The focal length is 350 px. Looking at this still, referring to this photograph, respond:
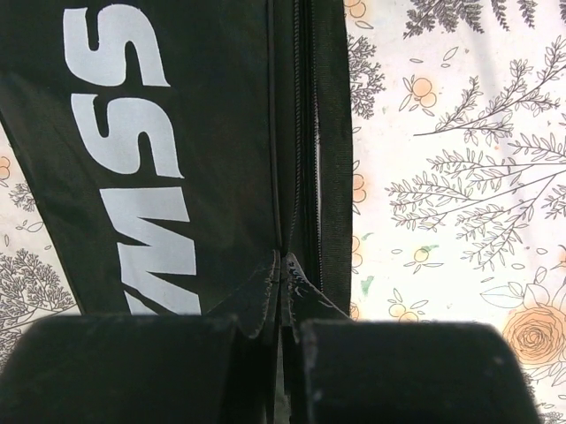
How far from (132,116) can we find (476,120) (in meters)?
0.186

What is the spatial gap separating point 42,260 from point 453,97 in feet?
0.842

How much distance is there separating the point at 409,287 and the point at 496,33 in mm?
145

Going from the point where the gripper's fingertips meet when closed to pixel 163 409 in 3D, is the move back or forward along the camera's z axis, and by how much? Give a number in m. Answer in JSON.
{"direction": "back", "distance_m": 0.113}

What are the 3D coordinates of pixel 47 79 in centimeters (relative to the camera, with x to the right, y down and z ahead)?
(-12.7, -7.3, 18.3)

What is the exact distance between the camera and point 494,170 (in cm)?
19.0

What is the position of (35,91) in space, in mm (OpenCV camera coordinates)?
(-134, -67, 184)

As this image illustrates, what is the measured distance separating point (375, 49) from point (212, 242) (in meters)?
0.136

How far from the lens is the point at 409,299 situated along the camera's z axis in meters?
0.205

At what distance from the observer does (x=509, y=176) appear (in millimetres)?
190

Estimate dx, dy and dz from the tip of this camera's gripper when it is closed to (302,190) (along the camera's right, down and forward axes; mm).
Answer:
(11, -32, 32)

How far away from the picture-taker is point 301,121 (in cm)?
17.4

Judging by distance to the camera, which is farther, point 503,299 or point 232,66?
point 503,299

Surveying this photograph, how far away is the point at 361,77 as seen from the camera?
0.602 ft

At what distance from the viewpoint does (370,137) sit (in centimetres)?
18.9

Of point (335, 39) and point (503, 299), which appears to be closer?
point (335, 39)

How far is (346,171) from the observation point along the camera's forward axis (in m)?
0.189

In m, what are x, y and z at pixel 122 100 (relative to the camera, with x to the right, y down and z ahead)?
(-0.087, -0.062, 0.183)

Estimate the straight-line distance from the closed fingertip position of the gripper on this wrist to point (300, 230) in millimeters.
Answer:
39

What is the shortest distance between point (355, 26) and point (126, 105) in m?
0.128

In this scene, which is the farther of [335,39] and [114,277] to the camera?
[114,277]

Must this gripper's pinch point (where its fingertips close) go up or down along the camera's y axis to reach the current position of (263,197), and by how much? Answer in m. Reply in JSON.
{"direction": "up", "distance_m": 0.029}

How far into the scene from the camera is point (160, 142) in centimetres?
18.5

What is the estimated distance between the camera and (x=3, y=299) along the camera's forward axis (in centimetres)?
21.4

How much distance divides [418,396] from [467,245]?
0.634 ft
